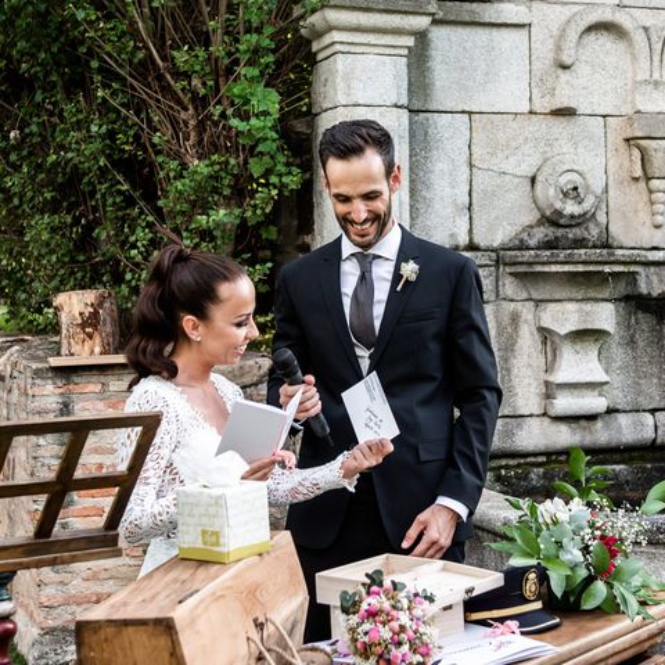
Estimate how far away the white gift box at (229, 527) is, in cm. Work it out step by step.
Edges: (177, 522), (269, 522)
Real span ≈ 19.0 cm
Span in pixels = 269 - 177 = 92 px
Focal length ≈ 1260 px
Depth = focal length * real span / span in pixels = 1260 * 19.0 / 92 = 260.2 cm
